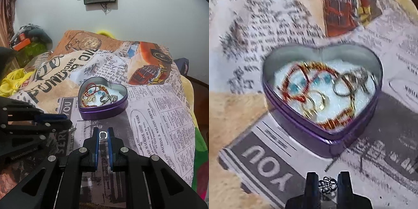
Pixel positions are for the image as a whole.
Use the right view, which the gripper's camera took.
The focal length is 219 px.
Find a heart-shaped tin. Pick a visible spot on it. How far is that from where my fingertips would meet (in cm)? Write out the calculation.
Where the fingertips would meet: at (329, 181), depth ~ 13.1 cm
Heart-shaped tin: at (329, 137), depth ~ 14.0 cm
Ahead = object depth - fingertip depth = 14.0 - 13.1 = 0.9 cm
Right of the fingertips ~ 0.0 cm
Down from the fingertips ~ -2.7 cm
Distance = sqrt(ahead**2 + right**2 + down**2) = sqrt(0.9**2 + 0.0**2 + (-2.7)**2) = 2.8 cm
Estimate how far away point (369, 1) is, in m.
0.317
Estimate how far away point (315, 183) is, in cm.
11.4
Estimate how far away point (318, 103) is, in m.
0.161
